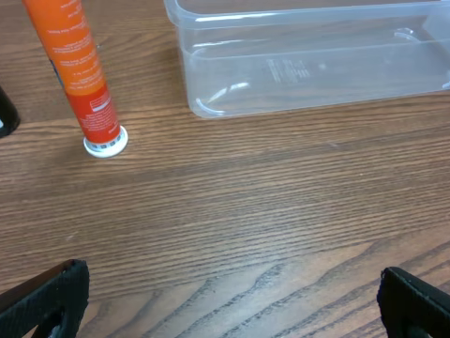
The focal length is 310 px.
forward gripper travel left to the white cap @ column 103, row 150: 0.149 m
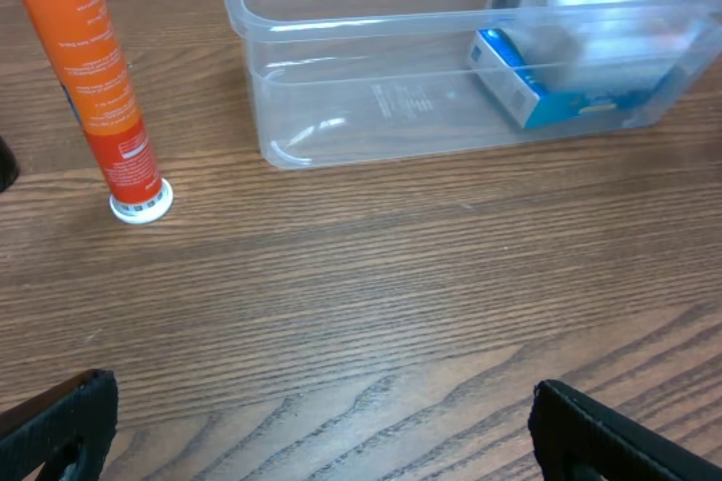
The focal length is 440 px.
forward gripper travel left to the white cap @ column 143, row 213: 0.150 m
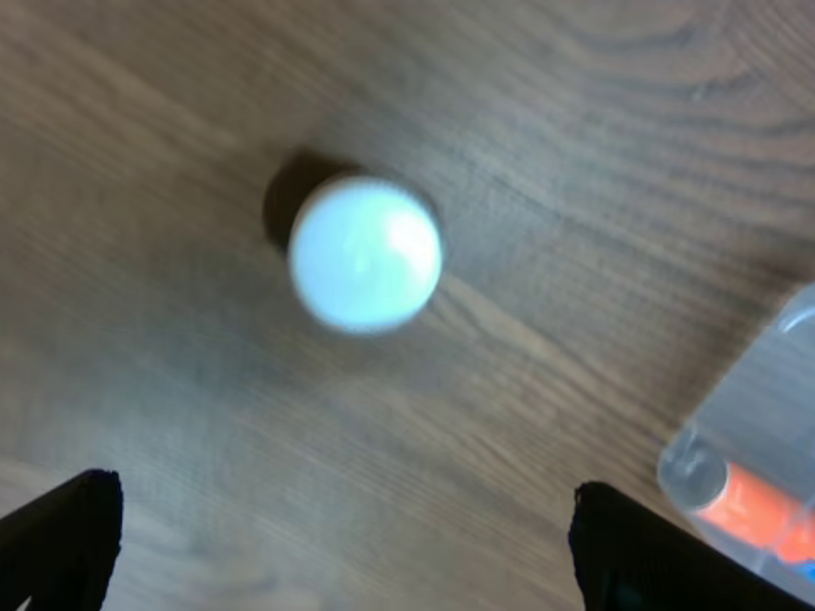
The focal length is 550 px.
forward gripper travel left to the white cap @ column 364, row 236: 0.020 m
